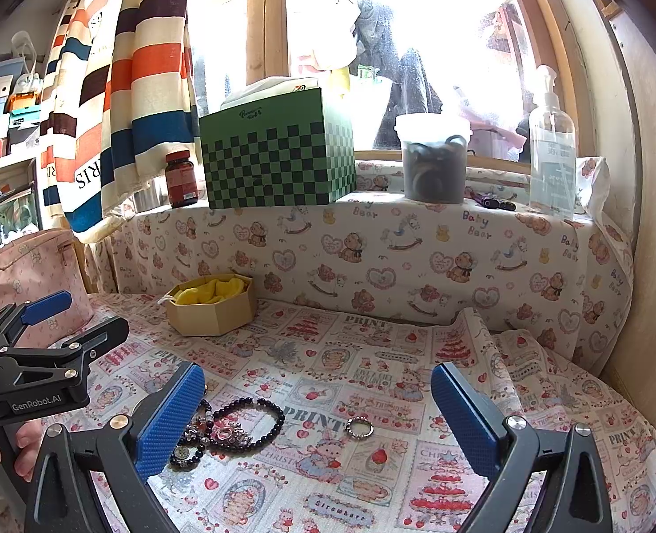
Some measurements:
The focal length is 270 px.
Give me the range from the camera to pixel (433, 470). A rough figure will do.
approx. 14 centimetres
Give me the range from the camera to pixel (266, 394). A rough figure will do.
approx. 22 centimetres
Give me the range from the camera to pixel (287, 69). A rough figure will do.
approx. 43 centimetres
